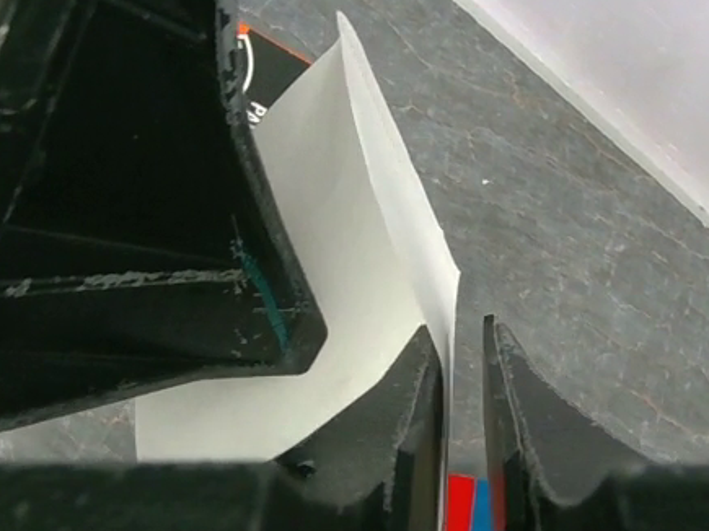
1. What's the depth to the spot at 258,188?
12.0 cm
2. depth from camera for the spot at 261,100
46.2 cm
3. What distance is the spot at 331,437 from the camera at?
8.9 cm
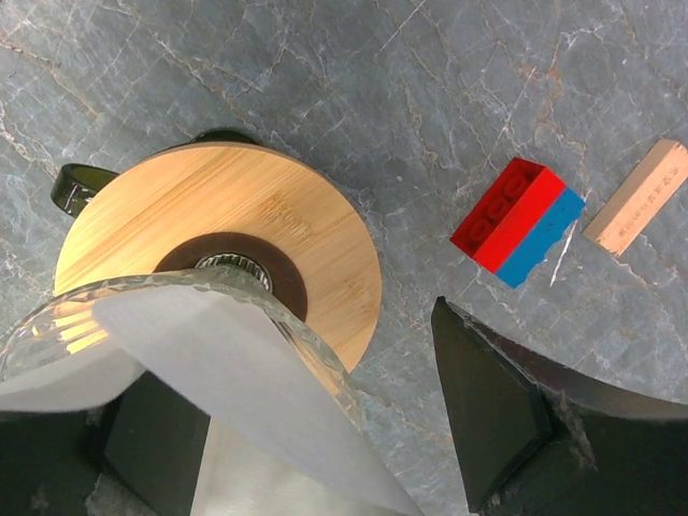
4. What's the depth to the spot at 410,90?
25.3 cm
5. depth from camera for the spot at 206,65
22.8 cm
6. What distance is the spot at 598,316 from the camera at?
34.2 cm
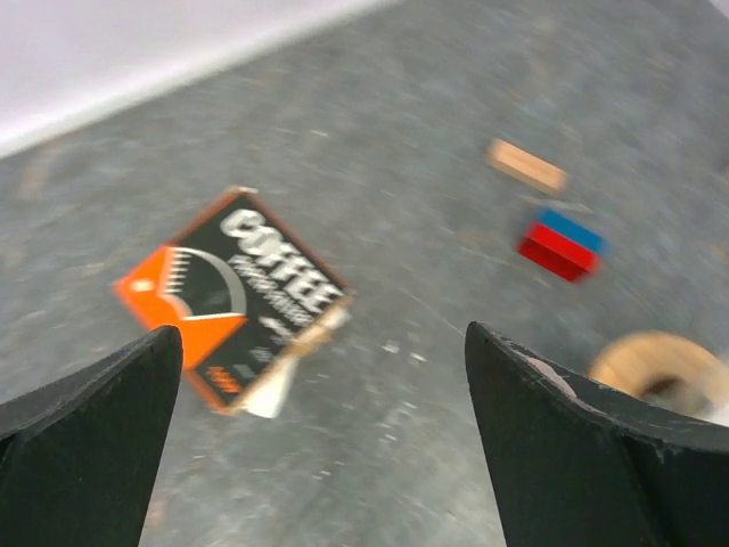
7. What's the depth to the spot at 661,342?
36.6 cm
8. depth from camera for the spot at 72,360
39.7 cm
9. What distance is the spot at 578,132 from the camera at?
55.1 cm
